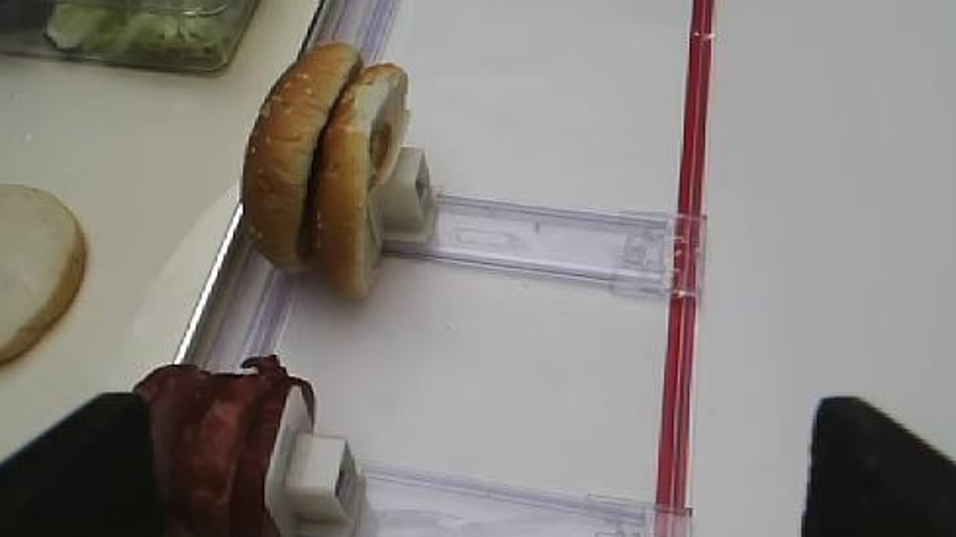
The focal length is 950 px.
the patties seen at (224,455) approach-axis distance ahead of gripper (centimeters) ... 14
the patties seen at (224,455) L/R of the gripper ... left
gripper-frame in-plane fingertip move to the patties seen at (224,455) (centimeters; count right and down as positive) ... [-8, 10]
